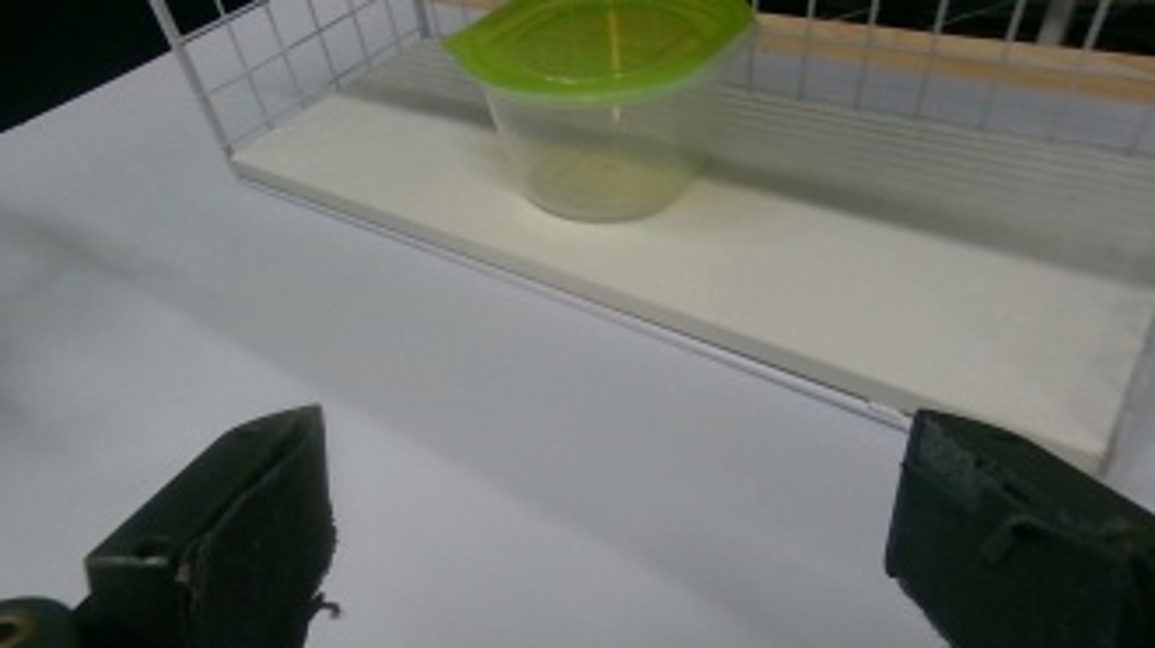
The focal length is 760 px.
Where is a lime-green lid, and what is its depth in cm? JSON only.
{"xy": [547, 47], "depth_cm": 27.7}
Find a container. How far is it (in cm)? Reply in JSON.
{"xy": [600, 71], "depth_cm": 25.6}
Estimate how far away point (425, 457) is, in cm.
25.0
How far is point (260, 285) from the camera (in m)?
0.33
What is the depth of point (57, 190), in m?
0.42
